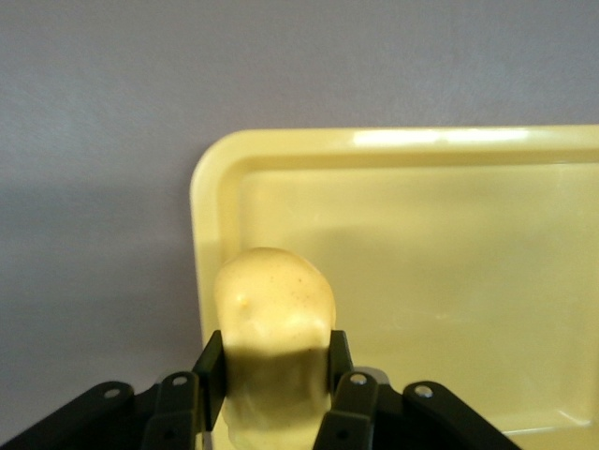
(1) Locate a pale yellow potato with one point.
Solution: x=273, y=295
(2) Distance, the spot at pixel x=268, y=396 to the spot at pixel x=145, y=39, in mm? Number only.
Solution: 202
